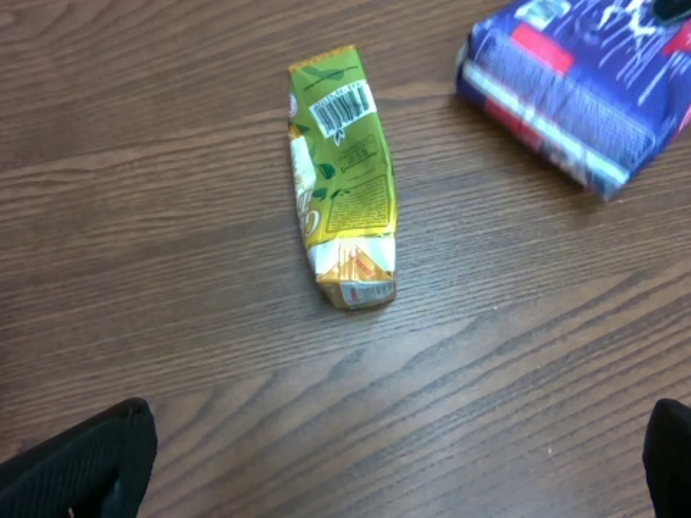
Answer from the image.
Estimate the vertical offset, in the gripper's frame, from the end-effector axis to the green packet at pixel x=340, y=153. 0.016 meters up
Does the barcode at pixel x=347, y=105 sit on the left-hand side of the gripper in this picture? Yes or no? Yes
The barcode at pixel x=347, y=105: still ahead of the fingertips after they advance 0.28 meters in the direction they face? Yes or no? No
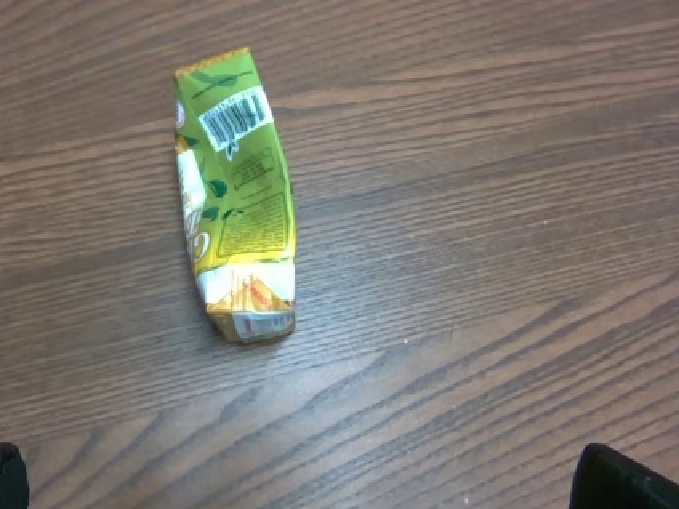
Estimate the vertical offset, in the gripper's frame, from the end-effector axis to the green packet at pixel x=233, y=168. 0.017 meters up
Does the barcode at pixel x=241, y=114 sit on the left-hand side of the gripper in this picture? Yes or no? Yes
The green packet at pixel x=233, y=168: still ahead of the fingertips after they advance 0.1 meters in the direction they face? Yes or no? Yes
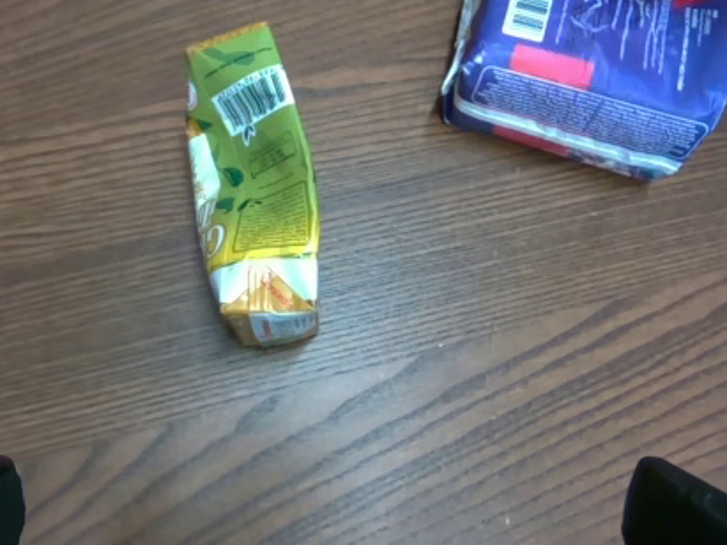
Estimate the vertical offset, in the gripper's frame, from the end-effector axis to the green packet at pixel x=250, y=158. 0.015 meters up
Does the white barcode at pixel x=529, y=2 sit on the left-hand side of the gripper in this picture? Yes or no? No
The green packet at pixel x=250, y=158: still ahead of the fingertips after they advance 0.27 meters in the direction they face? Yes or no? No
